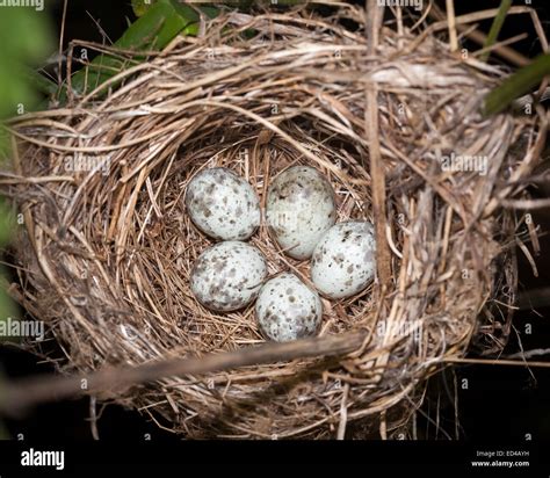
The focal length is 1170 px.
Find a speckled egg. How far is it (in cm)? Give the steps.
Location: (299, 210)
Endpoints: (296, 258), (303, 166)
Apparent size = √((303 − 296)² + (258 − 166)²) = 92 px
Real size ≈ 2.2 cm
Depth = focal length × real size / apparent size = 1170 × 2.2 / 92 = 28.0 cm
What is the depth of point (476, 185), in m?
0.233
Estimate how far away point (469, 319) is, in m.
0.240
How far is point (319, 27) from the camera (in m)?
0.250
